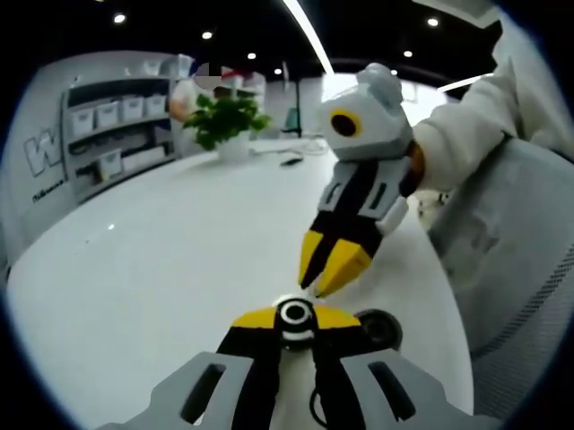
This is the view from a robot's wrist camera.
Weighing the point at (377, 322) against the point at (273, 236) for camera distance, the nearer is the point at (377, 322).
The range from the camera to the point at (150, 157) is 1.868 metres.
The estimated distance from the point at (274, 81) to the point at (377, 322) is 5.304 metres.
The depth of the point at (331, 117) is 0.139 metres.
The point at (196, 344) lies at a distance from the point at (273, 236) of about 0.160 metres.
